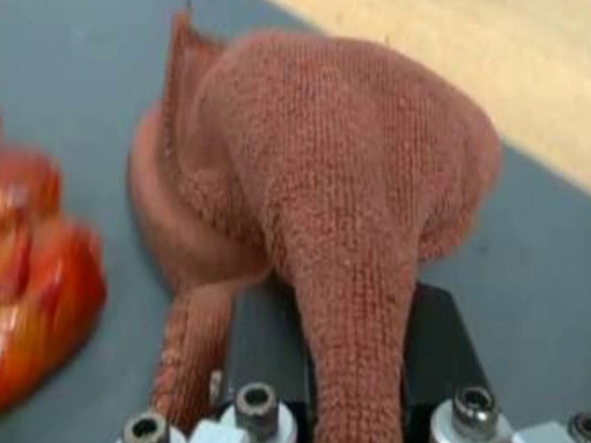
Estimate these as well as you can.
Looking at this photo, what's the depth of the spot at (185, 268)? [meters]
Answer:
Approximately 0.157 m.
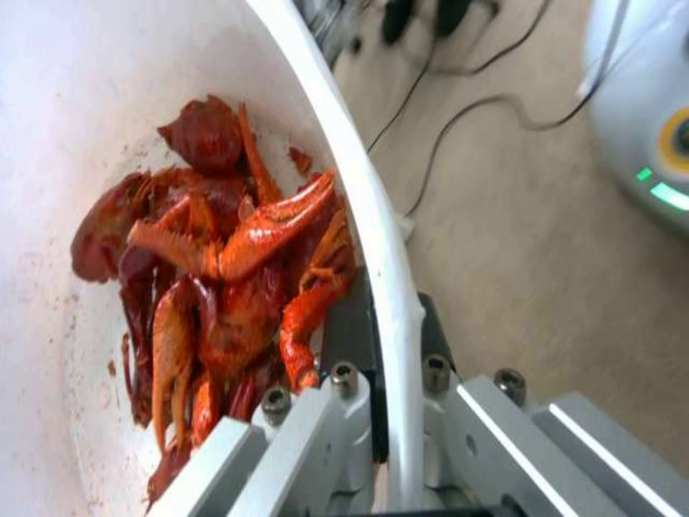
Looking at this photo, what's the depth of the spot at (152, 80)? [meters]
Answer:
Approximately 0.187 m.
